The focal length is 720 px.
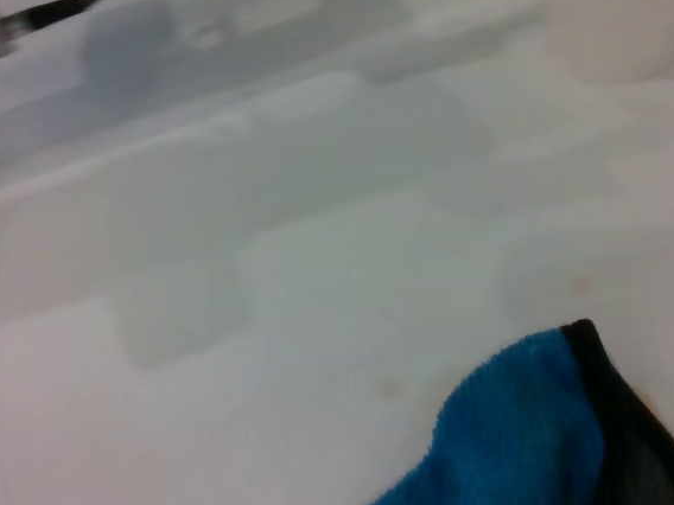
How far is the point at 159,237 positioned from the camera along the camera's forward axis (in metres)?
0.325

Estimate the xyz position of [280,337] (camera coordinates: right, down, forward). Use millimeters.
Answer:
(-23, 34, 287)

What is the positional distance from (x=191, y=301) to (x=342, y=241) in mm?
69

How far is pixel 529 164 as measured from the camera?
29.7cm

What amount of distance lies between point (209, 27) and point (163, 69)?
34mm

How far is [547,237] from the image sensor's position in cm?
28.1

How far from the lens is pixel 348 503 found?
0.251 meters

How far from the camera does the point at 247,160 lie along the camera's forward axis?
13.23 inches

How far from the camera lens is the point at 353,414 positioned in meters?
0.266

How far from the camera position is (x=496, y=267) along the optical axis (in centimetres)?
27.9

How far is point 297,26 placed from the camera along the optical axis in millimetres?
372

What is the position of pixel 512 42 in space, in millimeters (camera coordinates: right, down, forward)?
(79, -96, 328)

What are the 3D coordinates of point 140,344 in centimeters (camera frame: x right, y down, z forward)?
(-8.1, 3.8, 30.0)

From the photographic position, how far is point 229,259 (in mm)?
311

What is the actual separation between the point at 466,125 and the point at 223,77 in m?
0.130

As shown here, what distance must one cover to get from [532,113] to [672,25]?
0.224 ft

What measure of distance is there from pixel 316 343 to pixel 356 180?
0.253 feet

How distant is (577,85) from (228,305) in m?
0.176
